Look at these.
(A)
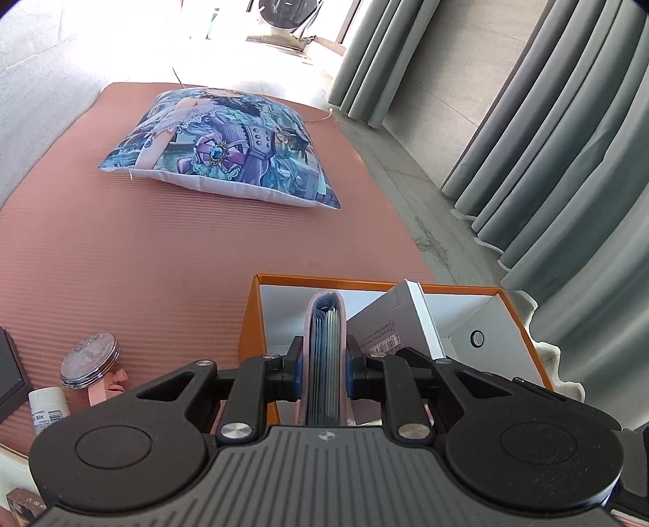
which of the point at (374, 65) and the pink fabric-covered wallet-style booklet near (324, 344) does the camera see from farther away point at (374, 65)
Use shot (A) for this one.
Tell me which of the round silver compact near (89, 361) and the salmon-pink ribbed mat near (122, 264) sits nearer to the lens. round silver compact
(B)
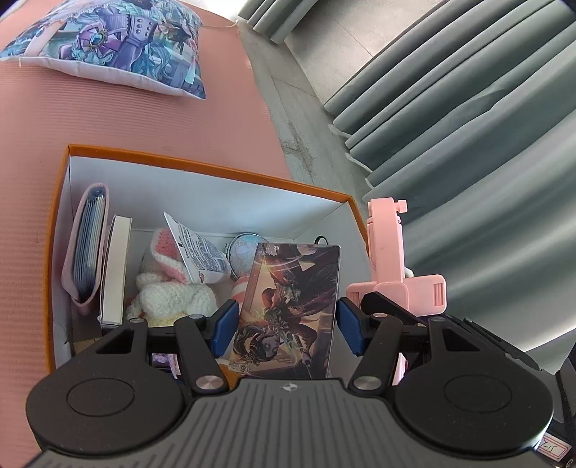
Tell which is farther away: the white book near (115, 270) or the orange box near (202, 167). orange box
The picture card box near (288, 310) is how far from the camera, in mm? 137
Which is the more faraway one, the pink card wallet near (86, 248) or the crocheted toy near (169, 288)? crocheted toy
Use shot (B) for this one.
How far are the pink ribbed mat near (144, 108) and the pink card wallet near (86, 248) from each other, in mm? 295
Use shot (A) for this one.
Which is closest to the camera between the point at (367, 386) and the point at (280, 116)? point at (367, 386)
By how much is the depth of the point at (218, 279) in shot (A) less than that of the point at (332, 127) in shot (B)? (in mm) 349
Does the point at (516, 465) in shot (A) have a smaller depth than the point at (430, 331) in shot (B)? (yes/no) Yes.
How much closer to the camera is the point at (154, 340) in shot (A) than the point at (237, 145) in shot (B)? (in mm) 145
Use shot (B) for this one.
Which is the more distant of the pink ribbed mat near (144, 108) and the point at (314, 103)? point at (314, 103)
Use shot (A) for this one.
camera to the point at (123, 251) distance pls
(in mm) 316
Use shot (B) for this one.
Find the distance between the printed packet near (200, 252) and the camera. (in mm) 216
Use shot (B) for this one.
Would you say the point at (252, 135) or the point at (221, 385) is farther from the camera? point at (252, 135)
